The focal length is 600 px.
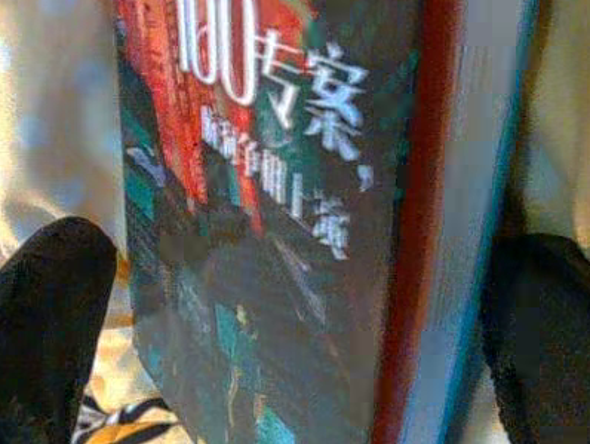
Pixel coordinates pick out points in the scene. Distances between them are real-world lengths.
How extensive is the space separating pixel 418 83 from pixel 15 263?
5.7cm

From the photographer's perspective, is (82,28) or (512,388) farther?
(82,28)

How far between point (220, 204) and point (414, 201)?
4.6 centimetres

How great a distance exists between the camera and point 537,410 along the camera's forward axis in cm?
8.4

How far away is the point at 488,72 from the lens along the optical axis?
2.73 inches

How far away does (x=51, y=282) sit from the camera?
78mm

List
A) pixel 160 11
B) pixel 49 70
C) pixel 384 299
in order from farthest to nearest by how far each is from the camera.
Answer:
pixel 49 70 → pixel 160 11 → pixel 384 299

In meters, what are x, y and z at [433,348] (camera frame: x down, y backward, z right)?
(0.017, -0.084, 0.019)

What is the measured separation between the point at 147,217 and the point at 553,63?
97 mm

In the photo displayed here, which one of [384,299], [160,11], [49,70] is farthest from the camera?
[49,70]

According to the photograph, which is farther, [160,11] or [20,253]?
[160,11]

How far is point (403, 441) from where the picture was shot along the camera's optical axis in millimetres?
89

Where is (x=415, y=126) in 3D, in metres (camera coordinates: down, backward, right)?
(-0.011, -0.068, 0.013)

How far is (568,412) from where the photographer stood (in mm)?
78

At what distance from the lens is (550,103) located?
0.085 m

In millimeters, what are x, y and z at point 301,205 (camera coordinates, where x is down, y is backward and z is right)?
(-2, -85, 1)

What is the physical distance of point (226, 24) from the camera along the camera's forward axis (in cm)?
9.3

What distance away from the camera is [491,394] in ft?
0.346

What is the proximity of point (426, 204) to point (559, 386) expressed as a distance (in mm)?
30

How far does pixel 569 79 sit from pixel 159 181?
8.6cm

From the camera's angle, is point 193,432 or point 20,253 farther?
point 193,432

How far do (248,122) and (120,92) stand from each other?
61 millimetres

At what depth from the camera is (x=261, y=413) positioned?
114mm
